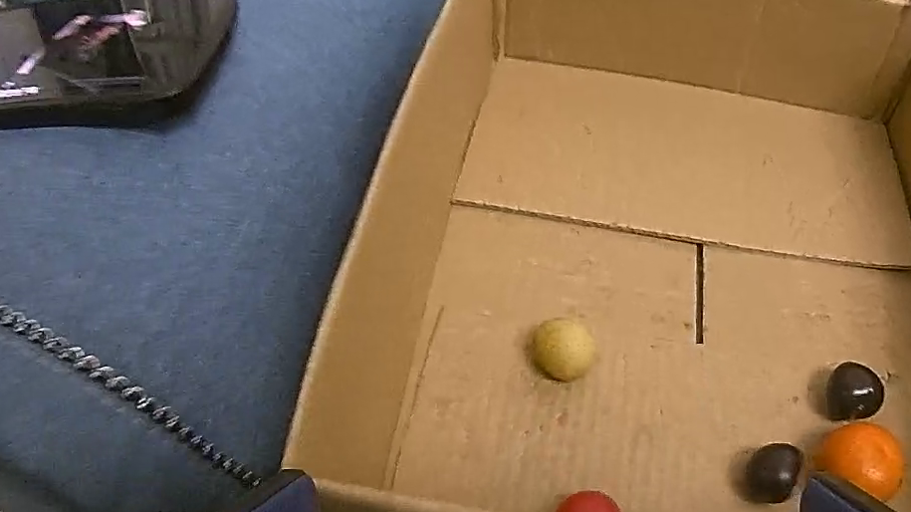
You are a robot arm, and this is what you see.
Input: The small yellow fruit at (561, 346) — how wide is it in reality (cm)?
Output: 2.9
Input: How much distance separates the camera from the small yellow fruit at (561, 346) (cm)?
Output: 32.2
Input: Checking: how far is the phone from my camera right now (cm)?
Output: 23.2
